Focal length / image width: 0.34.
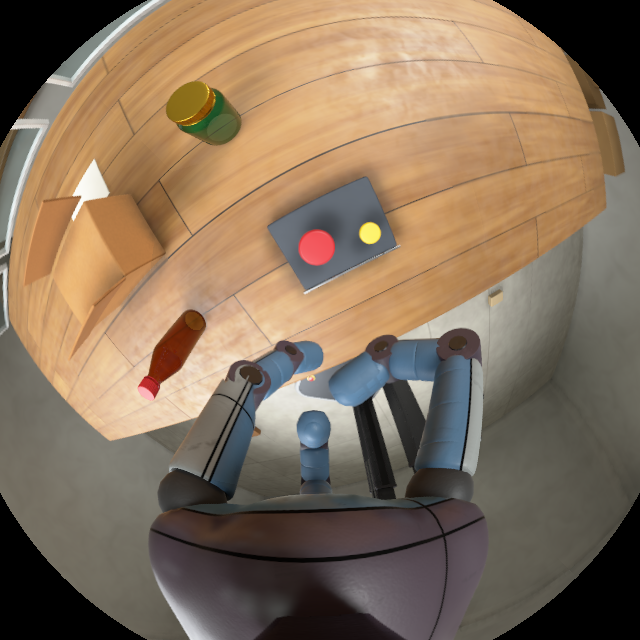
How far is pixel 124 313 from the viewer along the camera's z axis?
1.296 feet

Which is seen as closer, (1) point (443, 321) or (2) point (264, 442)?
(1) point (443, 321)

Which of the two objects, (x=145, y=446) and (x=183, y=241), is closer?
(x=183, y=241)

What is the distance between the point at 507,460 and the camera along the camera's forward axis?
197.9cm

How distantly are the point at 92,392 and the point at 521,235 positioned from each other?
1.623 m

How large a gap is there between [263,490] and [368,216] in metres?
4.599

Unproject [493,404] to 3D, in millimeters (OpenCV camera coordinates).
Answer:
(2445, 1191, 2246)

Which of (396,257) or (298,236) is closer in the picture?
(298,236)

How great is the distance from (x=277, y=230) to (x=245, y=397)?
30.6 centimetres

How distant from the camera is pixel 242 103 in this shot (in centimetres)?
22.0

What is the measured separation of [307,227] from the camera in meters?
0.322

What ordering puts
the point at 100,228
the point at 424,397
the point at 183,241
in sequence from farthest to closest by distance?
1. the point at 424,397
2. the point at 183,241
3. the point at 100,228

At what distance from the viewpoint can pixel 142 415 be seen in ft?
2.010

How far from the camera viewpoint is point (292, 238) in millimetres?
330

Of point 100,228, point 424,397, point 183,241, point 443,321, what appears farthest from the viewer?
point 424,397

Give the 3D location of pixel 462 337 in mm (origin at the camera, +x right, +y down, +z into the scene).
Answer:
(52, 6, 68)

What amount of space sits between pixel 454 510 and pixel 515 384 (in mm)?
3500

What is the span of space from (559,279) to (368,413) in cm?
248.2

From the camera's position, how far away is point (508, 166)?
27.1 centimetres

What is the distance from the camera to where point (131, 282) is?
0.982 ft

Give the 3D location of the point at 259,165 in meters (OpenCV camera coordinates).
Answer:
(-0.099, -0.252, 0.286)

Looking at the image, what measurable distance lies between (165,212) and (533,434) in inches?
179.19

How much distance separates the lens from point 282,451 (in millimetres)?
2241
